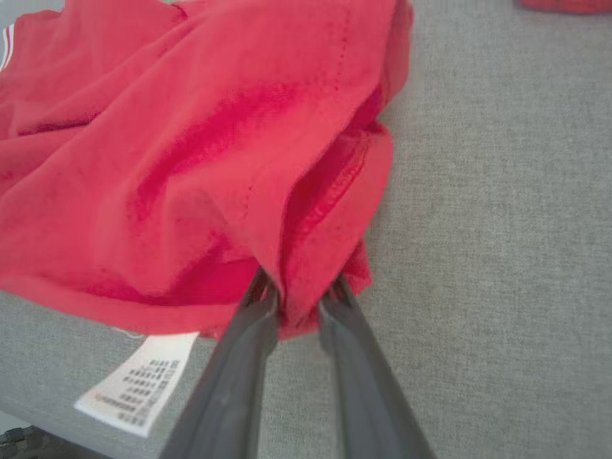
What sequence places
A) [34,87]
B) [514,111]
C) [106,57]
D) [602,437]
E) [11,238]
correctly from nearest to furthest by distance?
[602,437] < [514,111] < [11,238] < [106,57] < [34,87]

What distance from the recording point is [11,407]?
163mm

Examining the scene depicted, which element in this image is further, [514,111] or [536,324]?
[514,111]

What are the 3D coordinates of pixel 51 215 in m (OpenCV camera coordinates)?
(-0.143, -0.008, 0.172)

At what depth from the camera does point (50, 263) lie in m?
0.163

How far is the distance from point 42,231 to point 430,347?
20.8cm

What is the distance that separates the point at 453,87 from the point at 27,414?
28.0cm

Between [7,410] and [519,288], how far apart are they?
265mm

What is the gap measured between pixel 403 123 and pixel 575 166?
7.5 cm

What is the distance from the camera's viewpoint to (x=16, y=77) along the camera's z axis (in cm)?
23.3

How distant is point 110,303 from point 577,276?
0.199 m

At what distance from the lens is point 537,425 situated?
0.108 m

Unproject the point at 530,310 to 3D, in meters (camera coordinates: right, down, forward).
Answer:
(0.087, 0.031, 0.118)

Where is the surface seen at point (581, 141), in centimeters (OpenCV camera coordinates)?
(12.1, -3.9, 13.1)

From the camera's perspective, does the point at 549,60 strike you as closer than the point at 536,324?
No

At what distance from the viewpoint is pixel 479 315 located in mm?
122

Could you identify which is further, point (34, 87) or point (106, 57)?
point (34, 87)

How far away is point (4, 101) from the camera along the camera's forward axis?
0.223 m

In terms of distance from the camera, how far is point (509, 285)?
0.122 metres

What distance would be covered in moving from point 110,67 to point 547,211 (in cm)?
25.7

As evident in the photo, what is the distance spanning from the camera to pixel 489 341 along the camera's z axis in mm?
119

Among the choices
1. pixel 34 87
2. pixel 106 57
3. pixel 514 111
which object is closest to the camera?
pixel 514 111

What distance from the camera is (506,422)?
111 mm
